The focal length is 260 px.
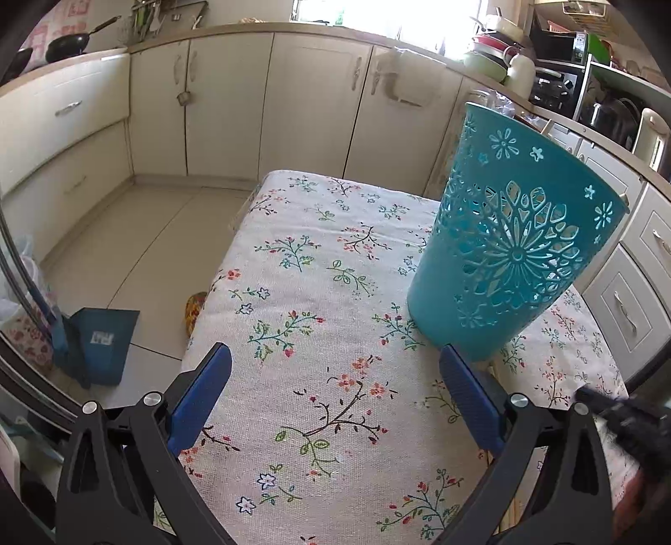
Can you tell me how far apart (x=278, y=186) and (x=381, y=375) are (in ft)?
0.784

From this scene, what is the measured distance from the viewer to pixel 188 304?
55.9 cm

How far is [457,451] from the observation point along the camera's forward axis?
0.117m

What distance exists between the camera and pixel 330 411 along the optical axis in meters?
0.129

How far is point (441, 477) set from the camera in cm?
10.4

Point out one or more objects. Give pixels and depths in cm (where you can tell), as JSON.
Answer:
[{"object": "floral tablecloth", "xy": [318, 302], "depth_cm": 18.6}, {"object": "teal cut-out plastic basket", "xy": [508, 252], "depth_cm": 10.8}, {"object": "blue dustpan", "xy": [96, 340]}]

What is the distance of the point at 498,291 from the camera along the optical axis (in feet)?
0.402

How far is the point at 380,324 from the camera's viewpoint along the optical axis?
0.600ft

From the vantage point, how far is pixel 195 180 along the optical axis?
1.048m

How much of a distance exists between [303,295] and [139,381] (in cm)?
56.0

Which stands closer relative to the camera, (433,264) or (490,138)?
(490,138)

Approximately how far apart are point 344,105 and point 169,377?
1031 millimetres

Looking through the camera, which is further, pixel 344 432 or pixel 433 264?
pixel 433 264

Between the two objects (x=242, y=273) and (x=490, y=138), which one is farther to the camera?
(x=242, y=273)

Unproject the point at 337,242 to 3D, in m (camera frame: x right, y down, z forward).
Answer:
(0.003, -0.028, 0.240)

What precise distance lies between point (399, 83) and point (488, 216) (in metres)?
0.821

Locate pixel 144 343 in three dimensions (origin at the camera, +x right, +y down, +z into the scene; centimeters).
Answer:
(-48.4, 18.4, 51.3)

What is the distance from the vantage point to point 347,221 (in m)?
0.271
